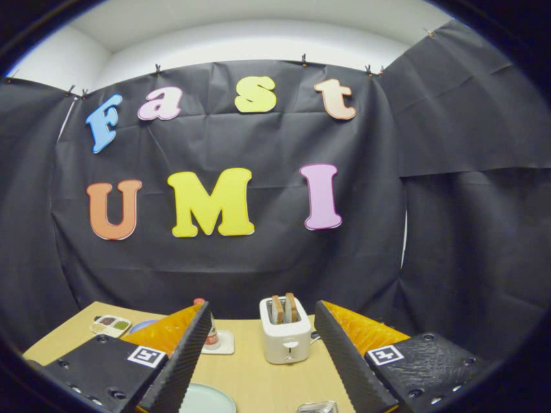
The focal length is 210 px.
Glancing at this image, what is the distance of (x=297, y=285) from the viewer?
838 mm

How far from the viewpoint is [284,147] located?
885mm

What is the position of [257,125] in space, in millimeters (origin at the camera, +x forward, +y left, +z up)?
(872, 75, 416)

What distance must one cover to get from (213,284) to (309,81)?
4.111 ft

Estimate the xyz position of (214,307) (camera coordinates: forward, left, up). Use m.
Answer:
(0.780, 0.262, -0.501)

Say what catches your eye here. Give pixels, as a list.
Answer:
- table (258, 379)

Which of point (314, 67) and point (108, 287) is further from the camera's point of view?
point (314, 67)

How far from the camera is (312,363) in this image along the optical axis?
42.1cm

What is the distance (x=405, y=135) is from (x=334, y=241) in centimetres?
69.7

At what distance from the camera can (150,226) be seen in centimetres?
77.8

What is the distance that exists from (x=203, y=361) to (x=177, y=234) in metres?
0.582

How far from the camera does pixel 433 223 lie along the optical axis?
0.682 m

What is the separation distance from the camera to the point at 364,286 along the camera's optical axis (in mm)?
843

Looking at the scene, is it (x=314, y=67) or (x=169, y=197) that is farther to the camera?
(x=314, y=67)

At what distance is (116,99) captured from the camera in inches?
29.35

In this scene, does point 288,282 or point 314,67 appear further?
point 314,67

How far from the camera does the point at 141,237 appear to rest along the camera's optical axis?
0.766 m

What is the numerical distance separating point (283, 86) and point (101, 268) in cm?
138.7
